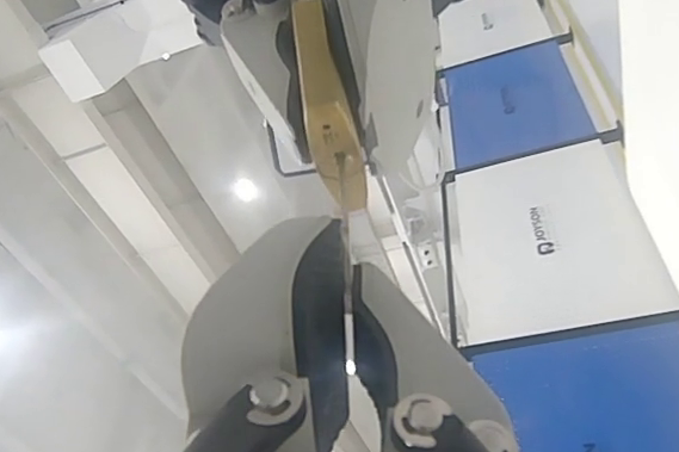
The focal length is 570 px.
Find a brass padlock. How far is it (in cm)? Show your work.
Location: (322, 98)
Edges: (295, 1), (353, 212)
Apparent size = √((353 - 295)² + (212 - 1)²) = 219 px
True size ≈ 5.1 cm
Depth = focal length × true size / apparent size = 570 × 5.1 / 219 = 13.3 cm
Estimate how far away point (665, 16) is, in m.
0.47
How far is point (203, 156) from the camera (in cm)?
477.0
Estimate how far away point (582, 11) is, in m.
3.87
